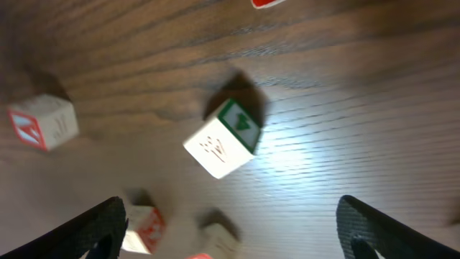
To land the fingertips on the red-and-white block at column 44, row 120, translate the gripper 137 millimetres left, 5 millimetres up and 86 millimetres forward.
